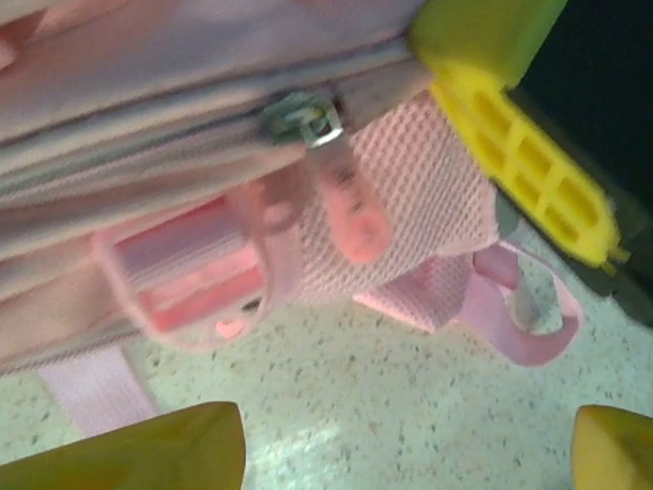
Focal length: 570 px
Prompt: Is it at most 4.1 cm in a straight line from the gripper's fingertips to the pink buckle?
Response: No.

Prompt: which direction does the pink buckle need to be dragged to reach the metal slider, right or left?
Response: right

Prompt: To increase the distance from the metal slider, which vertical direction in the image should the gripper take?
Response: down

